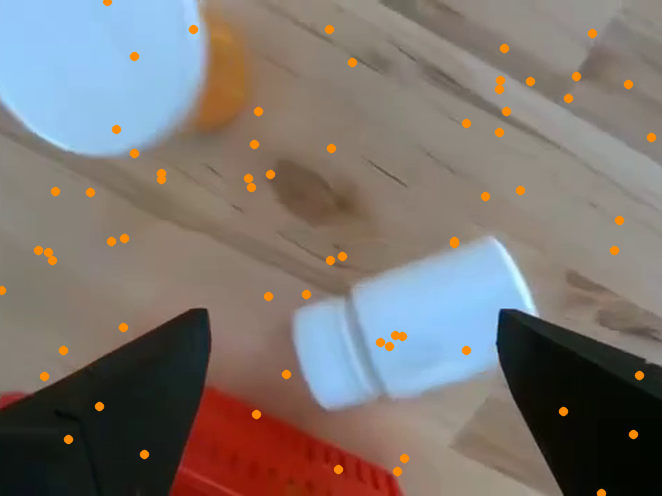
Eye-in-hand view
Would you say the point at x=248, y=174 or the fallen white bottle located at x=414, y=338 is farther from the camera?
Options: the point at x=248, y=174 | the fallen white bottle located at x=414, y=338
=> the point at x=248, y=174
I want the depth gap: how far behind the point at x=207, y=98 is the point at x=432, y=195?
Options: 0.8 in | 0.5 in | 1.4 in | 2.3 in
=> 1.4 in
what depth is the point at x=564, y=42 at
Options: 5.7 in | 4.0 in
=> 5.7 in
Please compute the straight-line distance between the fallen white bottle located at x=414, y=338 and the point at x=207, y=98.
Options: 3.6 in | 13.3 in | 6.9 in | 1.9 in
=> 3.6 in
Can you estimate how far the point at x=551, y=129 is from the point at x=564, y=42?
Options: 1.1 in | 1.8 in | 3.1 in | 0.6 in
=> 1.1 in
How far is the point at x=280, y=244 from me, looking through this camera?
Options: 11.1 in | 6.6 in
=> 6.6 in
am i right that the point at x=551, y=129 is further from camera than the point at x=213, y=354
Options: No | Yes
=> No
